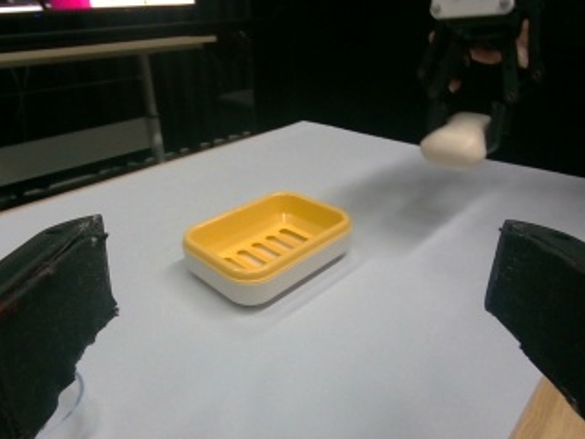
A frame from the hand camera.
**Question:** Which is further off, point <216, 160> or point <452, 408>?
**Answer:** Point <216, 160>.

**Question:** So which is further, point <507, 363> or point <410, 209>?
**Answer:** Point <410, 209>.

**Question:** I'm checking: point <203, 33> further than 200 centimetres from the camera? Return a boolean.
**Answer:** False

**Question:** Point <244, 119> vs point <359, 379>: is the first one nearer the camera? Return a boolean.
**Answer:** False

